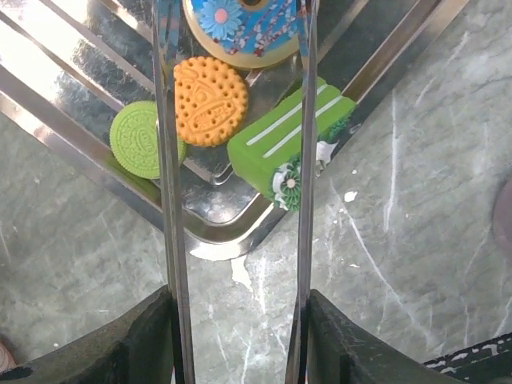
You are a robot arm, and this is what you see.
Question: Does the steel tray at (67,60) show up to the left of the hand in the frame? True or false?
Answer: True

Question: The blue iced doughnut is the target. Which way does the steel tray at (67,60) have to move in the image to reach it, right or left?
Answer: Right

